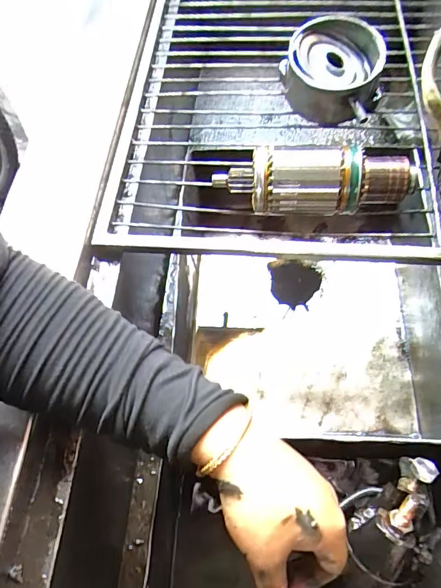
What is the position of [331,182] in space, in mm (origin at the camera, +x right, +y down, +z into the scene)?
(93, -93, 348)

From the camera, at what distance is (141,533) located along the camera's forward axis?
441 millimetres

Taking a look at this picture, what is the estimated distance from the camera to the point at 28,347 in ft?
0.82

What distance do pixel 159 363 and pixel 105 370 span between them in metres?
0.03

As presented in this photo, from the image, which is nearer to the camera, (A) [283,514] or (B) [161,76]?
(A) [283,514]

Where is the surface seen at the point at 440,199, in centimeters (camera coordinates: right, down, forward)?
(20.0, -8.5, 37.9)

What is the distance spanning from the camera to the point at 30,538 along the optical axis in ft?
0.94

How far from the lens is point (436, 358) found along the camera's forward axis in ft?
1.57

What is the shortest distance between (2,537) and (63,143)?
1.55 m

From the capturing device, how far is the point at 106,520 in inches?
16.12

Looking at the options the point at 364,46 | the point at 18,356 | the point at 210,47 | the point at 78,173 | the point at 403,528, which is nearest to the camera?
the point at 18,356

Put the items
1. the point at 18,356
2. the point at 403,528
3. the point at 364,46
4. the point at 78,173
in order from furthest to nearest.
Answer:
the point at 78,173
the point at 364,46
the point at 403,528
the point at 18,356

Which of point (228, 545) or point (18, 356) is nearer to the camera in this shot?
point (18, 356)

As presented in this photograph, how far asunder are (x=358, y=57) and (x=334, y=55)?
0.04m

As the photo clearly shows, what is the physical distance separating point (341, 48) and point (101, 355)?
0.38m

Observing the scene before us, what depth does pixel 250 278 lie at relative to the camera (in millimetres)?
749

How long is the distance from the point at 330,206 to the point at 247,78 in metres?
0.21

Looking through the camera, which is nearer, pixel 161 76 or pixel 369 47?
pixel 369 47

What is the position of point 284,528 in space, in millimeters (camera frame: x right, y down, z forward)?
(39, 141, 251)

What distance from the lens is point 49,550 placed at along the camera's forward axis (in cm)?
28.5

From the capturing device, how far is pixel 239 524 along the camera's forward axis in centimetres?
25.4

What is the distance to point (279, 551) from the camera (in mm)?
254

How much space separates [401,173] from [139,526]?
1.414ft
